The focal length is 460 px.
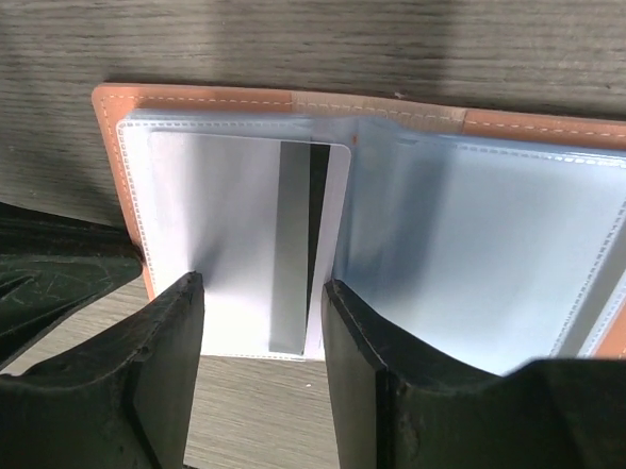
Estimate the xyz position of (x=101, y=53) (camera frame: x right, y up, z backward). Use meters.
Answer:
(-0.060, 0.052, -0.126)

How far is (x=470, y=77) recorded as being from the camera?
0.363 feet

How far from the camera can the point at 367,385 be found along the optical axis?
0.078 metres

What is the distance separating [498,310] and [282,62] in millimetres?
94

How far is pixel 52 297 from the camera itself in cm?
14.5

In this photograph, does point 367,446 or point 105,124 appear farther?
point 105,124

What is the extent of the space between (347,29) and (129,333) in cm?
8.5

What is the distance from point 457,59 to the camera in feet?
0.357

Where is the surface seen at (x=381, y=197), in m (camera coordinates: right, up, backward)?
(0.018, 0.010, -0.129)

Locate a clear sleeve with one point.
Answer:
(498, 255)

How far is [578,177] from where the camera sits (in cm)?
11.5

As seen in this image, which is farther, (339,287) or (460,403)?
(339,287)

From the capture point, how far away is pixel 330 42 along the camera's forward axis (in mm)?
112

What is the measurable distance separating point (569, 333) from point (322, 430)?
4.63 inches

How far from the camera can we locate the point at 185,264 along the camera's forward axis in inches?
5.99

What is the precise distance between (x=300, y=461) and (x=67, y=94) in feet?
0.655

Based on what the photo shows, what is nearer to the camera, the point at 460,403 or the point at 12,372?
the point at 460,403

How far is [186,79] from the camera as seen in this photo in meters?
0.125
